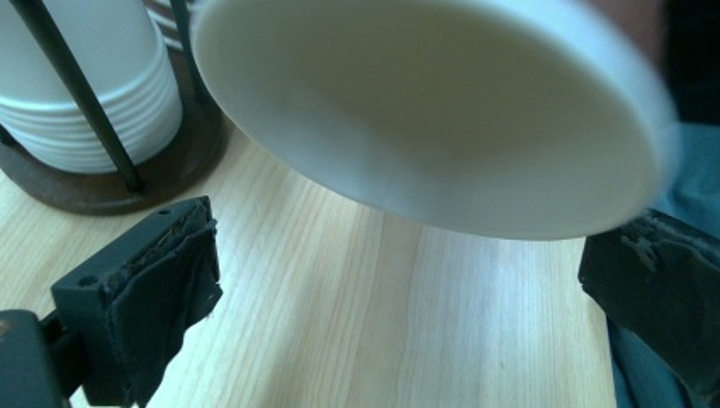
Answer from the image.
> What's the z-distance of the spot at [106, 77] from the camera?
approx. 143 millimeters
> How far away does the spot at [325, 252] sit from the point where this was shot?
approx. 195 millimeters
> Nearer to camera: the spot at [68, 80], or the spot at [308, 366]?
the spot at [68, 80]
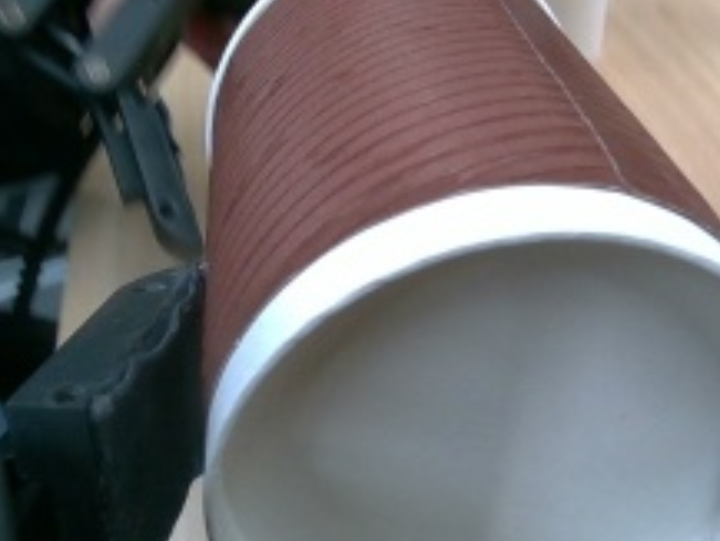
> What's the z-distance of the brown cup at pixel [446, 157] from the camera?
approx. 67 millimeters
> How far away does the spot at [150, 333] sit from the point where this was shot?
approx. 80 millimeters
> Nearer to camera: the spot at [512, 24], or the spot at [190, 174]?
the spot at [512, 24]
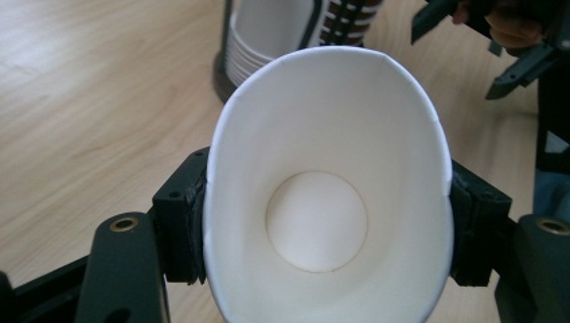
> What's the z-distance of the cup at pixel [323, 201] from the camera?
approx. 144 millimeters
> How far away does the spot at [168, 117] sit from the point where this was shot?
approx. 242 millimeters
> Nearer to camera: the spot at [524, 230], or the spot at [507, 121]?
the spot at [524, 230]
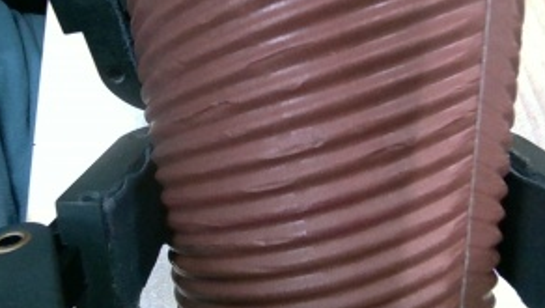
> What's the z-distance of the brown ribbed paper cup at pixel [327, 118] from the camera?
approx. 54 millimeters
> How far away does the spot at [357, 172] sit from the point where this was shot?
approx. 56 millimeters
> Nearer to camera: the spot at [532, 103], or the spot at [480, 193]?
the spot at [480, 193]
